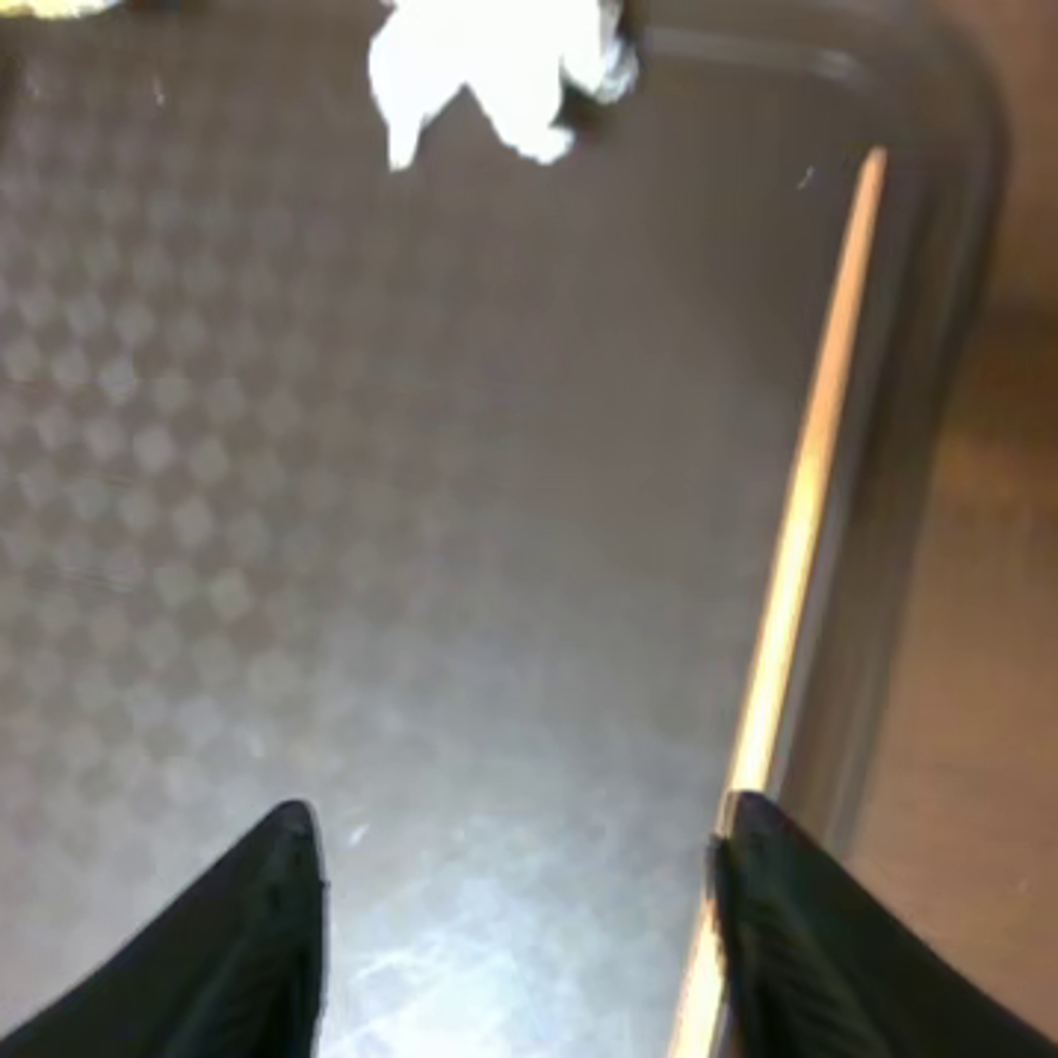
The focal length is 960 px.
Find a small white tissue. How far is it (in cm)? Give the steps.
Pixel: (500, 48)
Endpoints: (370, 85), (630, 85)
Size in the image = 630 − 370 = 260 px
Actual size ≈ 7.3 cm
Depth = focal length × actual size ÷ size in the image = 960 × 7.3 ÷ 260 = 27.0 cm
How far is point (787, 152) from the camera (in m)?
0.246
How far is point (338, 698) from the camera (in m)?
0.257
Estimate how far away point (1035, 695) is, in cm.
22.3
